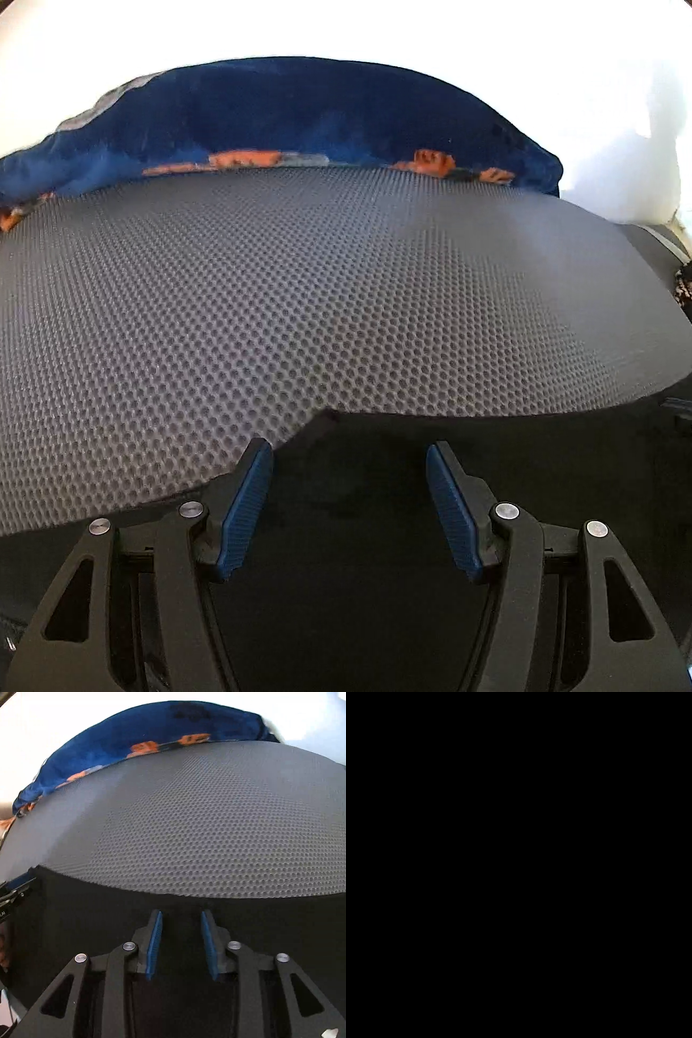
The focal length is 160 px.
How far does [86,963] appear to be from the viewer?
6.2cm

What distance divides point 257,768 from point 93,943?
1.044 ft

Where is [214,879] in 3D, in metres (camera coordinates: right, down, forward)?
(0.038, 0.013, 0.145)

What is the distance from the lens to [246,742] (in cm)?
24.2

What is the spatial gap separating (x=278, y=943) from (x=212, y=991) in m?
0.066

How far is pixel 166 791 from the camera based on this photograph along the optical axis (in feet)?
0.698

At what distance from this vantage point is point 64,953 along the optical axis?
0.137 m

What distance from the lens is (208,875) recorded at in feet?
0.481

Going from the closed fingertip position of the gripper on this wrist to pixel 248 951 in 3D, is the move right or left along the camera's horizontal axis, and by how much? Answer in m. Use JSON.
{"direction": "right", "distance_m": 0.029}

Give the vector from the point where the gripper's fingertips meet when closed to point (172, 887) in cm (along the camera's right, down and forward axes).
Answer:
(-0.8, -2.2, 2.3)

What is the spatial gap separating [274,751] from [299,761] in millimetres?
53

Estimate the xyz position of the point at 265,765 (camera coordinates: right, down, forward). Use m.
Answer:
(0.148, -0.166, 0.201)

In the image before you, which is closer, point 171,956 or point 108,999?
point 108,999

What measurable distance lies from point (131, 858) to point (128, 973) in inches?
5.23

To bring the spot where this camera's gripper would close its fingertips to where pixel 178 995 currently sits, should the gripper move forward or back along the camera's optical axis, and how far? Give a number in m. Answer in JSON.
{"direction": "back", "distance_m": 0.025}

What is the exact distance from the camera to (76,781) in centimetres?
32.8

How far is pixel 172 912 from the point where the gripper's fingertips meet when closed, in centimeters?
1.3

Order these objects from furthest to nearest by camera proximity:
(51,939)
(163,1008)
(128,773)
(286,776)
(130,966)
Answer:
(128,773) > (286,776) > (51,939) > (163,1008) > (130,966)

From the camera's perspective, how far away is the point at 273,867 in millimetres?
134

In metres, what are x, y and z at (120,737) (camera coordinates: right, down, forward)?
(-0.108, -0.257, 0.244)

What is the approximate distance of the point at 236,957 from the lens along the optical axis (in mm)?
66

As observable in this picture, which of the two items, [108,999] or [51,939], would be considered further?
[51,939]

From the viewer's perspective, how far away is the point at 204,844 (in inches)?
6.42

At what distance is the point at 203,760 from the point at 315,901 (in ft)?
0.838

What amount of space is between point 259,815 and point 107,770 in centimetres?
31.5

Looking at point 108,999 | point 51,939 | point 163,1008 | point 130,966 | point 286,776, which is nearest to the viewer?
point 108,999

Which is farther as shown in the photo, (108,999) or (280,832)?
(280,832)
